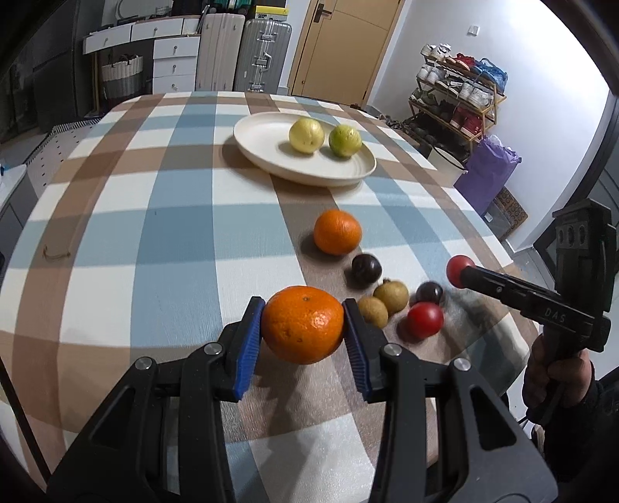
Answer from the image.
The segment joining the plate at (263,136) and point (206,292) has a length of 25.2 cm.
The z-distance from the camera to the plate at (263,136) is 32.0 cm.
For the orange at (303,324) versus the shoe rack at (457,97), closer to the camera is the orange.
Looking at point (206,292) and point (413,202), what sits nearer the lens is point (206,292).
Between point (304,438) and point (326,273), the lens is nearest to point (304,438).
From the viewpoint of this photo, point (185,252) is 17.1 cm away.
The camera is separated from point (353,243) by 19.0 cm.
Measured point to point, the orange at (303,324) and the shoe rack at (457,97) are 172.6 cm apart.
